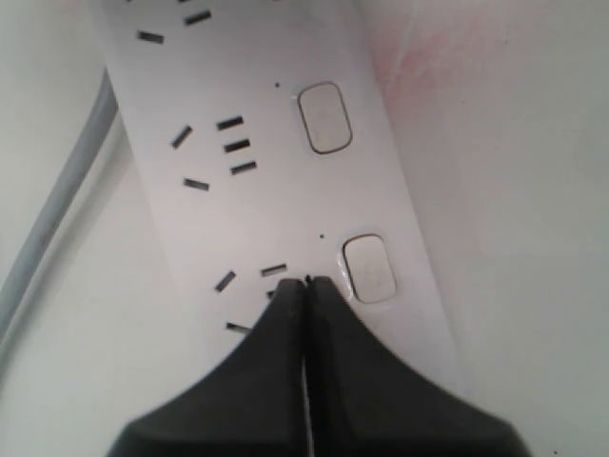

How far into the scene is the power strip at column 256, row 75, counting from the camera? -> 4.5 inches
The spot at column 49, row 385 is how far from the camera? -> 6.4 inches
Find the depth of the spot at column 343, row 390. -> 2.7 inches
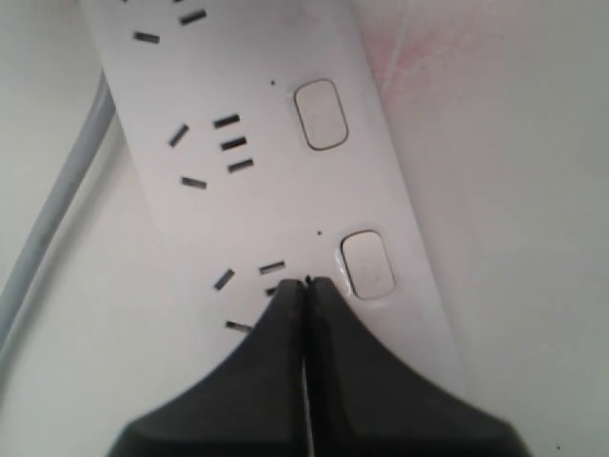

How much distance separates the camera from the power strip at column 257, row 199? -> 4.7 inches
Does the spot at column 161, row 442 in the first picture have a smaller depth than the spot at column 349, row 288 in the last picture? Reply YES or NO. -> YES
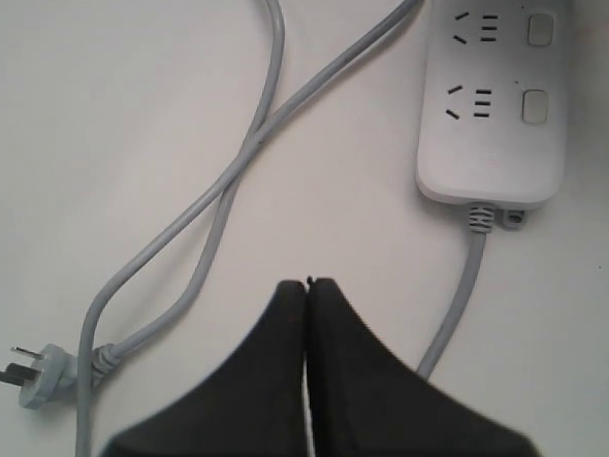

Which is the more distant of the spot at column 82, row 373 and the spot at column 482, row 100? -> the spot at column 82, row 373
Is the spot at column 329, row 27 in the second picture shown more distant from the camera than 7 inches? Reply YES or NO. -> NO
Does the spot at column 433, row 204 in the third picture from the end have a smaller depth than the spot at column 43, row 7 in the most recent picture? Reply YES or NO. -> YES
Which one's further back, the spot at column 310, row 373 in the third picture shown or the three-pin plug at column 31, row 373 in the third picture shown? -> the three-pin plug at column 31, row 373 in the third picture shown
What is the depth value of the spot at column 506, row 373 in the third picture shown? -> 10.5 inches
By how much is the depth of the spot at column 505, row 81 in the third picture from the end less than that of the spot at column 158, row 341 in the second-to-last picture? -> 0.9 inches
